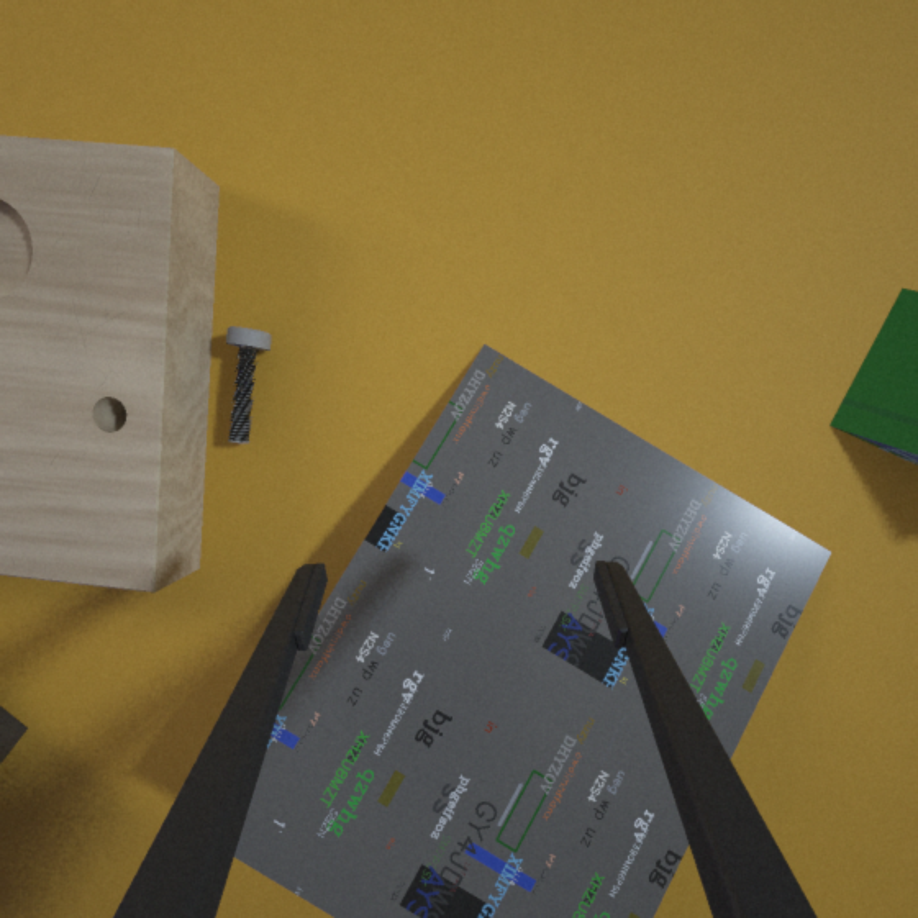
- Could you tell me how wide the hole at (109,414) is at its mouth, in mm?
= 9
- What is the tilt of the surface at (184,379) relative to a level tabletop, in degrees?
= 90
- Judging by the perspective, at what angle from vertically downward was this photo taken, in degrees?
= 6
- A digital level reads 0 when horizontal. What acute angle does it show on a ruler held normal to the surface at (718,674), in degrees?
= 77
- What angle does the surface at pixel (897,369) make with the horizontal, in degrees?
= 30
